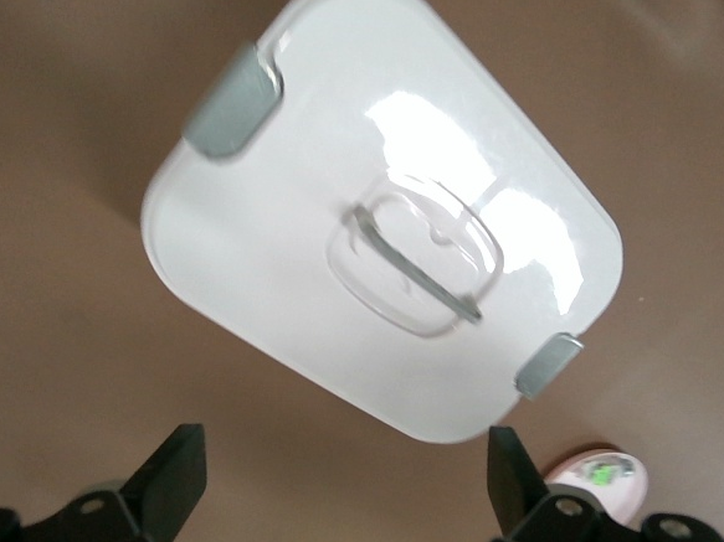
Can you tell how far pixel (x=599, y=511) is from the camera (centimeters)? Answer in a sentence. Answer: Pixel (x=599, y=511) lies at roughly 10.4 centimeters from the camera.
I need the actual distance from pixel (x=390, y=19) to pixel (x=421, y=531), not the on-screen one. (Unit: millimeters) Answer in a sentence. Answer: The vector from pixel (x=390, y=19) to pixel (x=421, y=531) has a length of 633 millimeters.
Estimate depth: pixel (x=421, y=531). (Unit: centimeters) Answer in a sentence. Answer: Pixel (x=421, y=531) has a depth from the camera of 65.3 centimeters.
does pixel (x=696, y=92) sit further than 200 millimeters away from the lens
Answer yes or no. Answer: yes
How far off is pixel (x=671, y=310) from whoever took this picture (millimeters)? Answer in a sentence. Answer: Pixel (x=671, y=310) has a depth from the camera of 607 millimeters.
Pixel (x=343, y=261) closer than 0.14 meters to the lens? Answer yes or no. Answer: no
